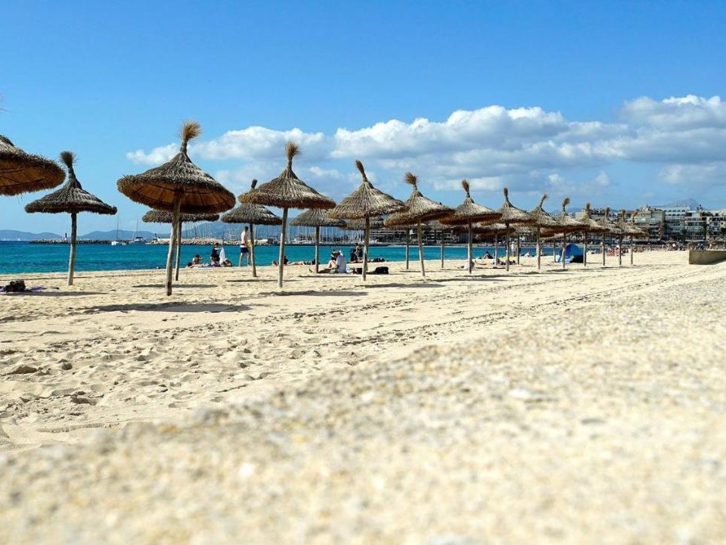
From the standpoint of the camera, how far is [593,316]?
4.66m

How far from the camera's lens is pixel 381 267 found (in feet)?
57.6

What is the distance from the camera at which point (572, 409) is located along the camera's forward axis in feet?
6.73

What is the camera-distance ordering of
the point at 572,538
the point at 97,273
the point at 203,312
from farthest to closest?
the point at 97,273, the point at 203,312, the point at 572,538

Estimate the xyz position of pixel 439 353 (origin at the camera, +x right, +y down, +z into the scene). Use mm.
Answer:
(402, 428, 3020)

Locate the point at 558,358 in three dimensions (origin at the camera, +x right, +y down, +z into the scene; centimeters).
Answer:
(98, 43, 290)

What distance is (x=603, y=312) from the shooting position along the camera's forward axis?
4926mm

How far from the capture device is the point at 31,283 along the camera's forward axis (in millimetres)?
12637

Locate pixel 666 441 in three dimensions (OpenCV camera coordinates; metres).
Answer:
(0.90, 0.50, 1.74)

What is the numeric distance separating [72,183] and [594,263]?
26.9 meters

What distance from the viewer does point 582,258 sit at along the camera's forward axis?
3153cm

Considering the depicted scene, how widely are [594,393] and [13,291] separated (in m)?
10.5

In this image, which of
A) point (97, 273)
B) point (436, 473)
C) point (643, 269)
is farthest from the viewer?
point (643, 269)

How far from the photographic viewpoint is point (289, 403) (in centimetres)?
213

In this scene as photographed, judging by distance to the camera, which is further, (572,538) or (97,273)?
(97,273)

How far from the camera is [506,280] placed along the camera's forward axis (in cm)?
1538

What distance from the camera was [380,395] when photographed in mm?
2226

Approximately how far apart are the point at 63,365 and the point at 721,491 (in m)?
4.41

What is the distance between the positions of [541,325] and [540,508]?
298cm

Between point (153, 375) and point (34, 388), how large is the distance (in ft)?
2.53

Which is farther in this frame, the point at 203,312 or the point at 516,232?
the point at 516,232

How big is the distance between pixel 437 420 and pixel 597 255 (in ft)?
163
